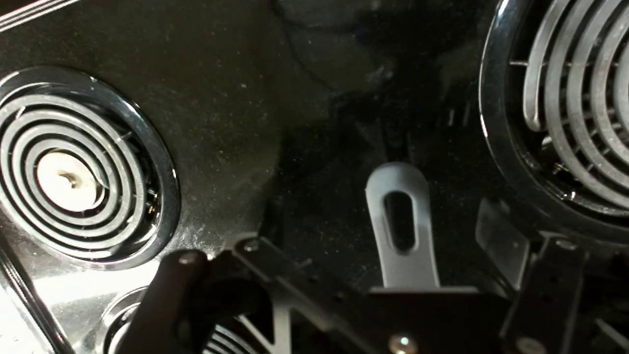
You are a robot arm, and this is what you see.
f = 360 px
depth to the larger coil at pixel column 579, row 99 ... 21.2 centimeters
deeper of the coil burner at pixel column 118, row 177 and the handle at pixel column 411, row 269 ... the coil burner
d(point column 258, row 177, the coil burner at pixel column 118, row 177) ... 11.8 centimeters
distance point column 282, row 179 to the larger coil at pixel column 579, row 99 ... 19.9 centimeters
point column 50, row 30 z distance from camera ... 26.9 centimeters
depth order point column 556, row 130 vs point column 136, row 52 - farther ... point column 136, row 52
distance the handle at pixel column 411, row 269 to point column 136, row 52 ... 24.1 centimeters
